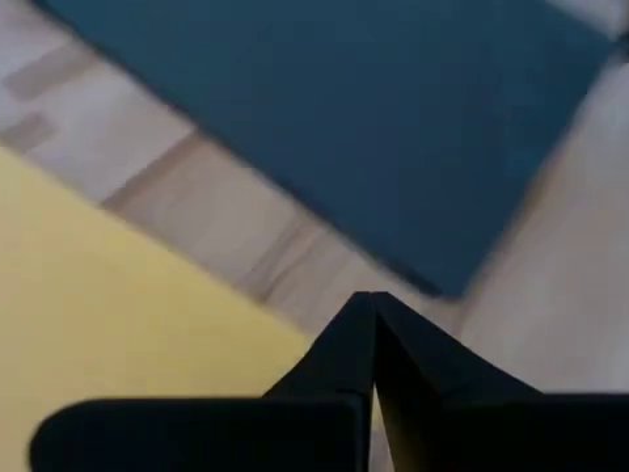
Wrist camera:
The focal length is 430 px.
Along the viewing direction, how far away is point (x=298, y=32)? 24.3 centimetres
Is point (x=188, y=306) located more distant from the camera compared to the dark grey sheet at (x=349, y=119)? no
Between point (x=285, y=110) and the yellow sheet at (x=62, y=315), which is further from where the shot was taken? point (x=285, y=110)
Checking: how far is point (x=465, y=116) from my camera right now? 22.1 centimetres
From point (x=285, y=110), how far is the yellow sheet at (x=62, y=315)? 13.1 centimetres
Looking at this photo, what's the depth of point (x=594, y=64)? 25.2 centimetres
